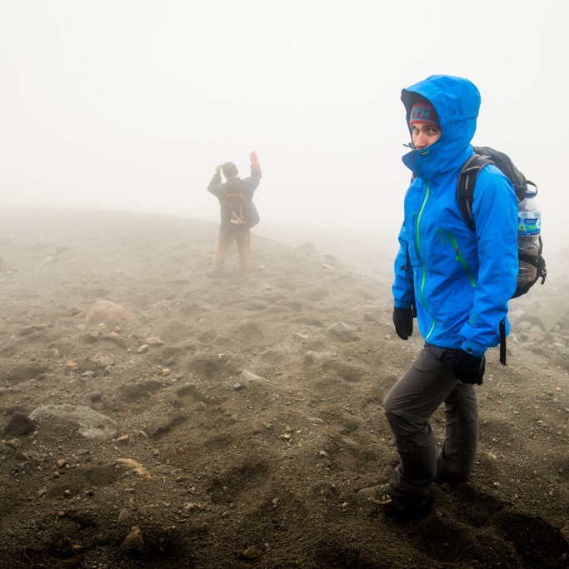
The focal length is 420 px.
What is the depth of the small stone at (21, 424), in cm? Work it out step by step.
Opposite edges: (3, 427), (35, 427)
True size ≈ 29.9 cm
Size in pixels = 35 - 3 = 32 px
Depth = focal length * true size / size in pixels = 420 * 29.9 / 32 = 392.4 cm
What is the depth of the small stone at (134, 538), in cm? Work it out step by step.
Opposite edges: (134, 525), (134, 554)
True size ≈ 18.1 cm
Size in pixels = 554 - 525 = 29 px
Depth = focal length * true size / size in pixels = 420 * 18.1 / 29 = 262.1 cm
